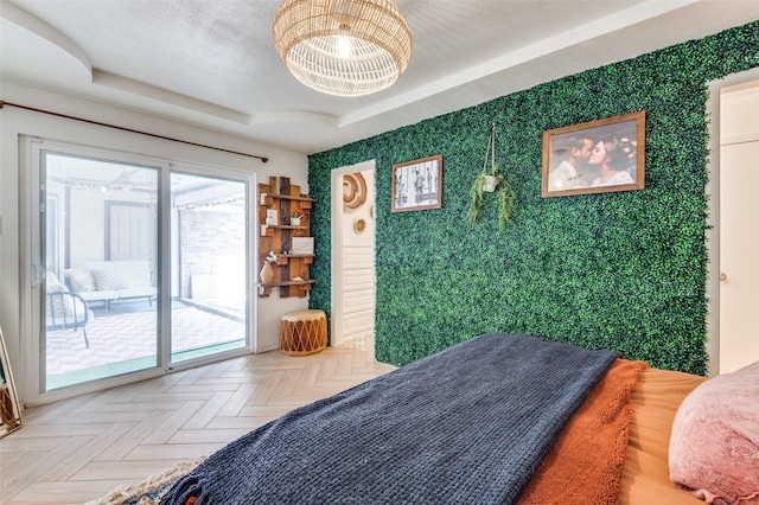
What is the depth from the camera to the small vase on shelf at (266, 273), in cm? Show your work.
Opposite edges: (266, 260), (266, 284)
True size across the line of sight: about 28.3 cm
Size in the image = 284 - 260 = 24 px
Focal length: about 330 px
Distance = focal length * true size / size in the image = 330 * 28.3 / 24 = 389.1 cm
